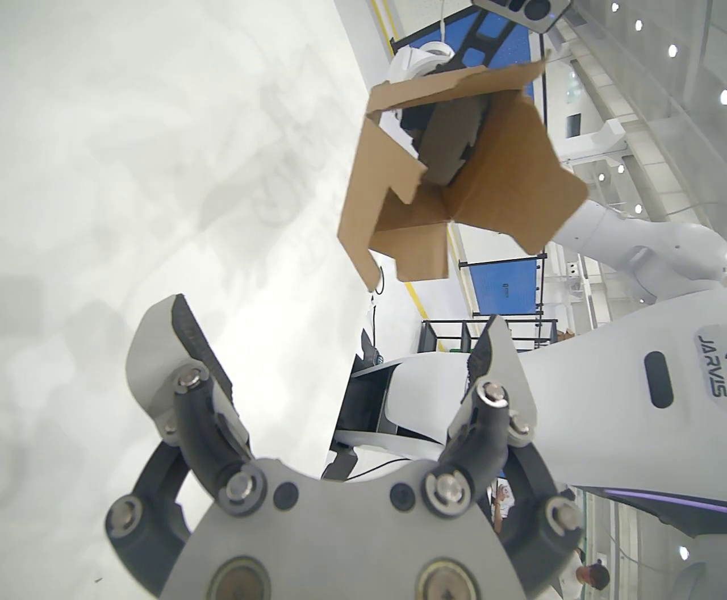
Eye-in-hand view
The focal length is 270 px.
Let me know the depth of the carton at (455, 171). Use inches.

Roughly 6.9 inches.

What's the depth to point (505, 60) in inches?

Roughly 81.6 inches.

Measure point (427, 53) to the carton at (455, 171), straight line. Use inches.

Roughly 9.8 inches.

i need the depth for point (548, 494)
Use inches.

Roughly 2.6 inches.

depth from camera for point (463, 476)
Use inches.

Roughly 2.5 inches.

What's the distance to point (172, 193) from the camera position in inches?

Roughly 8.6 inches.

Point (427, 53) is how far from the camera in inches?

Roughly 12.0 inches.

